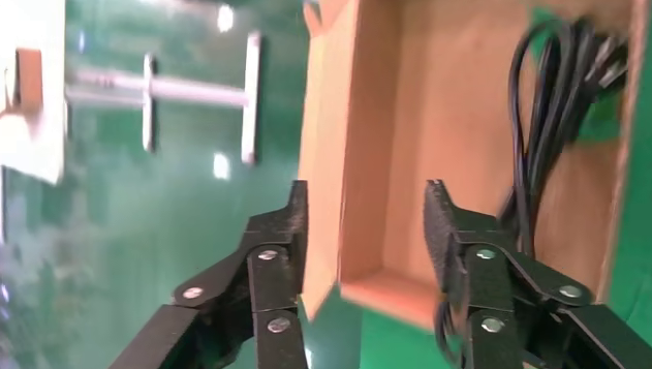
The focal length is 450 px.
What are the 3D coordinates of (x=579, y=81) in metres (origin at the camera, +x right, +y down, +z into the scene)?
(0.136, -0.055, 0.236)

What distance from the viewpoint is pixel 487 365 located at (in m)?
0.082

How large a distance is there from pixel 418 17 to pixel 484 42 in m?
0.056

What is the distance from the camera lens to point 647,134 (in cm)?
23.7

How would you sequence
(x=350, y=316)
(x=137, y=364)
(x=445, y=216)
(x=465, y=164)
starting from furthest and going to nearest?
(x=350, y=316), (x=465, y=164), (x=445, y=216), (x=137, y=364)

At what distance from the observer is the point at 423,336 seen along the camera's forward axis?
345 millimetres

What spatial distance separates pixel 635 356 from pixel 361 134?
10.04 inches

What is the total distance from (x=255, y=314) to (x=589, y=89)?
8.92 inches

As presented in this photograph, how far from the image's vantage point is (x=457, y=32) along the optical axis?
304mm

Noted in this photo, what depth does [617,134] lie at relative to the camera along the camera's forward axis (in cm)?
24.4

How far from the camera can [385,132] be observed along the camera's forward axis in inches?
13.38

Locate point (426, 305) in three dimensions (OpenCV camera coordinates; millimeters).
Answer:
(68, 81, 299)

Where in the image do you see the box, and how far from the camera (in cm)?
[398, 146], 34.4 cm

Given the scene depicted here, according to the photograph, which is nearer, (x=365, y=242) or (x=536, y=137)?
(x=536, y=137)

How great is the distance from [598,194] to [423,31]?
0.161 metres

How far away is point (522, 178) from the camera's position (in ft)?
0.807

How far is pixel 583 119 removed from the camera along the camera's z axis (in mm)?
246

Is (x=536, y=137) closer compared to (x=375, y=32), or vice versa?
(x=536, y=137)
